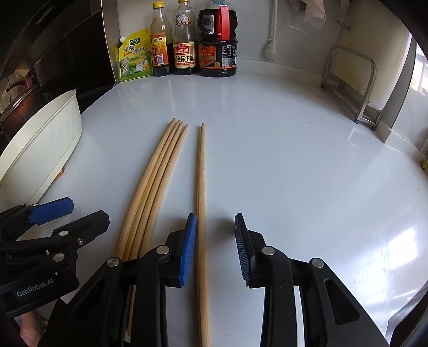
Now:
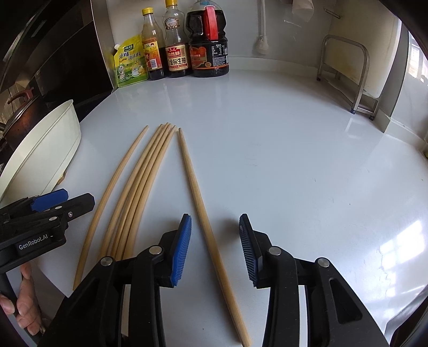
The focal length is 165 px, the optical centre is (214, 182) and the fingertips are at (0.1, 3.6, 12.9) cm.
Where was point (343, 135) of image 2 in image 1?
[346, 143]
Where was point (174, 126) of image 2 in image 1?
[186, 124]
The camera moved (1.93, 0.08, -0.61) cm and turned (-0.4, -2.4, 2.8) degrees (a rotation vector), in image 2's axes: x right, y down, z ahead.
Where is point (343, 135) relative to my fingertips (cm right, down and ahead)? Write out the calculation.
Match in image 1: (346, 143)
Lens distortion: too large to triangulate
Depth: about 19.3 cm
Right of the camera: about 20.3 cm
Down from the camera: about -7.4 cm
From the fingertips = (right, down, depth) - fingertips = (20.3, -7.4, 19.3) - (0.1, 3.6, 12.9) = (20.2, -11.0, 6.4) cm
Would the fingertips close on that exact spot? no
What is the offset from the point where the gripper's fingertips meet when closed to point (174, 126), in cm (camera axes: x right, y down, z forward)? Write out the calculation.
Match in image 1: (186, 124)
Lens distortion: too large to triangulate
Depth: about 21.3 cm
Right of the camera: about -5.6 cm
Down from the camera: about -7.6 cm
From the fingertips = (right, down, depth) - fingertips = (-5.6, -7.6, 21.3) - (0.1, 3.6, 12.9) = (-5.7, -11.2, 8.4) cm
Would the fingertips close on that exact spot? no
